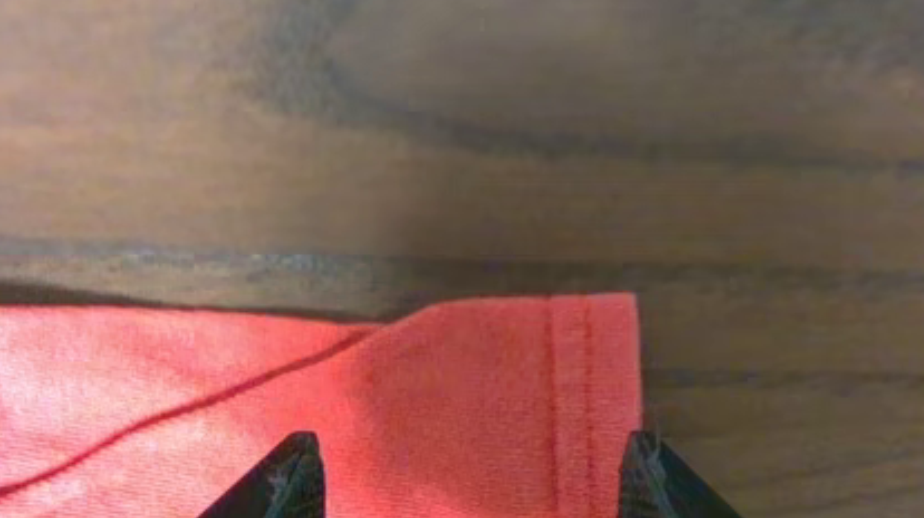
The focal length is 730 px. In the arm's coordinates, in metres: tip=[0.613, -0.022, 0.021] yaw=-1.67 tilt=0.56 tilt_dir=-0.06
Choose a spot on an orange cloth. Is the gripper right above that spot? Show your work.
Orange cloth: pixel (5, 443)
Where the gripper would land: (475, 460)
Error right in the picture ≈ -0.078 m
Error up in the picture ≈ 0.001 m
Picture right, in the arm's axes = (cos(yaw), sin(yaw)) = (cos(-1.67), sin(-1.67)) = (-0.099, -0.995)
Picture up, in the arm's axes = (-sin(yaw), cos(yaw)) = (0.995, -0.099)
Move = error right × picture right + error up × picture up = -0.078 × (-0.099, -0.995) + 0.001 × (0.995, -0.099) = (0.009, 0.078) m
Target = tip + move = (0.613, -0.022) + (0.009, 0.078) = (0.622, 0.056) m
Distance to move = √(0.009² + 0.078²) = 0.079 m
Lined up (within 0.02 m)? 0.079 ≥ 0.02, so no
